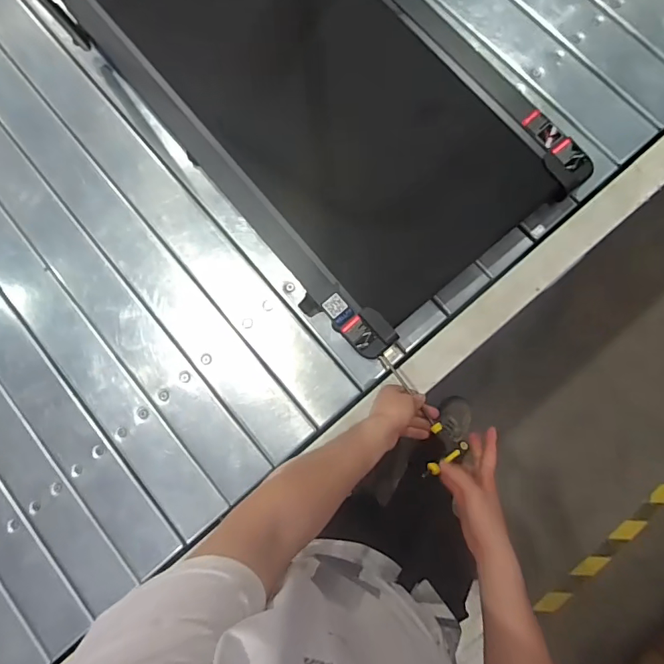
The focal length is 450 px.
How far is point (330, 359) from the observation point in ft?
2.670

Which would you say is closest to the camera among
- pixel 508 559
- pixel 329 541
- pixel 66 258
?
pixel 508 559

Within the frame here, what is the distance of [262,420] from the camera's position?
2.673ft

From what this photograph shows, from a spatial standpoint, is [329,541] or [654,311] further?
[654,311]

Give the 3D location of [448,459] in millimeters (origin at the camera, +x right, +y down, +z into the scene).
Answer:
(172, 188, 668)

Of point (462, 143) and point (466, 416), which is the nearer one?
point (462, 143)

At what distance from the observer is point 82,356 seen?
87.8 centimetres

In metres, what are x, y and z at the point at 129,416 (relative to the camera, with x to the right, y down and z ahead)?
(-0.374, 0.156, 0.851)

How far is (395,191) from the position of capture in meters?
0.830

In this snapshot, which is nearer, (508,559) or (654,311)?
(508,559)

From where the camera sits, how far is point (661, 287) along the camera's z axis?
1441mm

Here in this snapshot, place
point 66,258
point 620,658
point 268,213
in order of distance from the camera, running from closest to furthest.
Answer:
point 268,213 < point 66,258 < point 620,658

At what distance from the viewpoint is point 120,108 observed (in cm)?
93.0

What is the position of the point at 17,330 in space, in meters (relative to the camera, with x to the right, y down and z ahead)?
(-0.613, -0.004, 0.903)

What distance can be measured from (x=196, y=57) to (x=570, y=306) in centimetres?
128.6

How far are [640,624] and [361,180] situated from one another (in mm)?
1552

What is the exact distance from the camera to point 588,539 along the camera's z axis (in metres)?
1.457

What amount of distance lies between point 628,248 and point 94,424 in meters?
1.543

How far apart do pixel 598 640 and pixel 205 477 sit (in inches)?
52.96

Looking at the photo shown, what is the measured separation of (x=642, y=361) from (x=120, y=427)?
1.551 m

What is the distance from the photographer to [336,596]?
454 mm

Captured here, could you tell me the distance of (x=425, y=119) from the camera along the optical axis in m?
0.809

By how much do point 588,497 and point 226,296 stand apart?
4.476 feet
